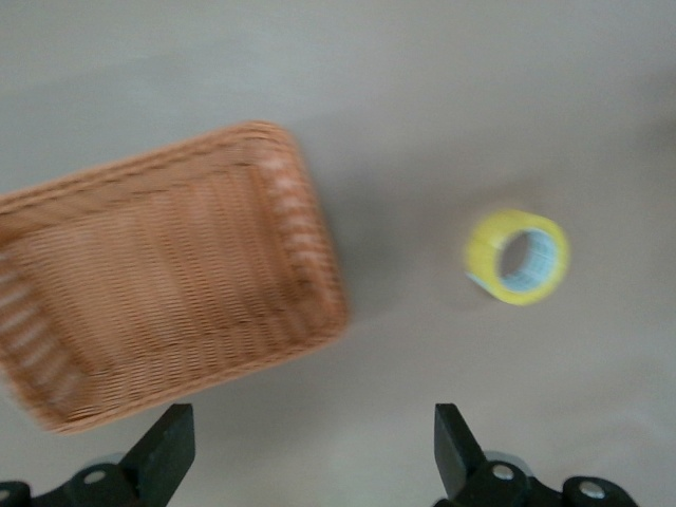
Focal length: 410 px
Estimate the distance from the camera to the point at <329, 427>. Give it in inches. Leave out the unit.
20.3
Could you estimate how far the point at <163, 68> is from the camera (inches)? Leave out the unit.
14.8
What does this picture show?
Seen from above, an empty brown wicker basket and a yellow roll of tape lie on a plain grey surface, with two black gripper fingers at the bottom edge.
Using depth, how far is the tape at <518, 257> from the point at <14, 329> (inches)? Leave out the unit.
21.4
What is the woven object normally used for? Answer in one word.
Storage
Find the depth of the point at <379, 310>. Give it in inches. Leave out the unit.
19.2
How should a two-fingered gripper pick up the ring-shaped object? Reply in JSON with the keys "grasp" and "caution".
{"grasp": "Close the fingers across opposite sides of its outer edge, or pinch the ring wall with one finger in the hole", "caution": "Avoid squeezing hard enough to crush the ring"}
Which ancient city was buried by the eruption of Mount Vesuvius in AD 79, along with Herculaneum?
Pompeii was buried by the eruption.
